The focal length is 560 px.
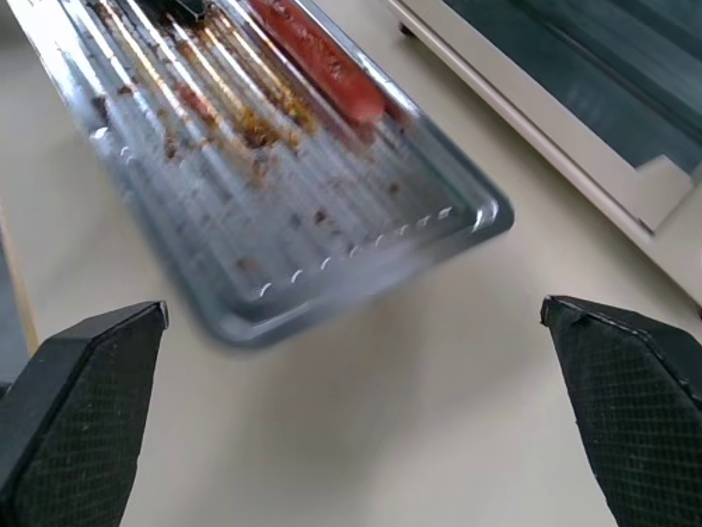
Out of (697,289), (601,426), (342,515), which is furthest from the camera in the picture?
(697,289)

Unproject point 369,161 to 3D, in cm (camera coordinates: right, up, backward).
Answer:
(0.8, 4.3, -23.6)

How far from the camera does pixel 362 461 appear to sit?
0.188m

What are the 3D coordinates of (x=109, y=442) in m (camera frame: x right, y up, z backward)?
(-0.034, -0.025, -0.075)

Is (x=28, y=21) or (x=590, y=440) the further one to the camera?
(x=28, y=21)

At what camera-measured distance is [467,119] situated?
360mm

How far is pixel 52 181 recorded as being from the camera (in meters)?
0.259

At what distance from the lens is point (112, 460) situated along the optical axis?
0.247ft

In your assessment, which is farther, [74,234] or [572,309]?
[74,234]

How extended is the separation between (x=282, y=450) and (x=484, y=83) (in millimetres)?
241

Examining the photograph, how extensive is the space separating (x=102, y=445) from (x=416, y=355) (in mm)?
159

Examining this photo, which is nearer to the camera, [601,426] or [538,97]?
[601,426]

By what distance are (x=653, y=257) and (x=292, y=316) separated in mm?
186

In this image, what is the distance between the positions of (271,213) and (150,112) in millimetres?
72

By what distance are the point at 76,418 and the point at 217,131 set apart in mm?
183

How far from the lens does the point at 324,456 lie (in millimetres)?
186

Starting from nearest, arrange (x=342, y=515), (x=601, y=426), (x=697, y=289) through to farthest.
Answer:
(x=601, y=426), (x=342, y=515), (x=697, y=289)

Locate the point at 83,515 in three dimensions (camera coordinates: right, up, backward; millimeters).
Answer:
(-33, -31, -67)

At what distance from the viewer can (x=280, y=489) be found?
0.578ft

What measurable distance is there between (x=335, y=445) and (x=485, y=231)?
3.88 inches

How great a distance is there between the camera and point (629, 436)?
0.250 feet

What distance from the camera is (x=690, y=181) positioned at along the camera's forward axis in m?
0.248

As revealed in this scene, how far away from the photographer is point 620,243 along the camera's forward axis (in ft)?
0.995
